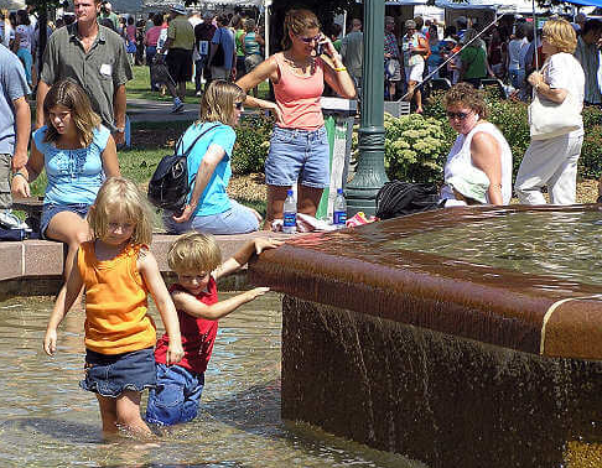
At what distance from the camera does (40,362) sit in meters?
7.57

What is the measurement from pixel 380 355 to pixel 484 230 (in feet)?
3.66

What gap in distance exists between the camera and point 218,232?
9086mm

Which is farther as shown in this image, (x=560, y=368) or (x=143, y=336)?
(x=143, y=336)

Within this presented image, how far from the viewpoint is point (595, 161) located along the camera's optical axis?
624 inches

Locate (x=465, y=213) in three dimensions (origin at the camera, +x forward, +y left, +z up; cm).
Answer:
(710, -85, 11)

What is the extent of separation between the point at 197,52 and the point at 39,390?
2270cm

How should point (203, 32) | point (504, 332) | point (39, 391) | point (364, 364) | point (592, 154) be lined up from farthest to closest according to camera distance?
point (203, 32) → point (592, 154) → point (39, 391) → point (364, 364) → point (504, 332)

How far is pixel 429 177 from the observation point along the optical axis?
14.7 metres

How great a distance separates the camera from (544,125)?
9806mm

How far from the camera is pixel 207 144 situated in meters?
8.68

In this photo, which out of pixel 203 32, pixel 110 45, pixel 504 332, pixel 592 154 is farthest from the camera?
pixel 203 32

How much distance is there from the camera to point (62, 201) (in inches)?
327

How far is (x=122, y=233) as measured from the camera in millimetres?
5847

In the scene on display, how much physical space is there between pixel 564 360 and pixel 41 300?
4.98 m

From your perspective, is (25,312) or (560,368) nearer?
(560,368)

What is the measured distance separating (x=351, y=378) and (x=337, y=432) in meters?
0.30

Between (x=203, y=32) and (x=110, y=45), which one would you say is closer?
(x=110, y=45)

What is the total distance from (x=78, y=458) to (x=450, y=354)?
1.64 m

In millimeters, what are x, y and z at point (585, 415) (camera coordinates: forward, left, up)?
(4803, -996, -636)

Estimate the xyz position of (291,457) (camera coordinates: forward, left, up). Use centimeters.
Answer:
(581, 4, -94)

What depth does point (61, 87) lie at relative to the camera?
7816 millimetres

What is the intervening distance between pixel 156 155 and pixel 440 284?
1323cm
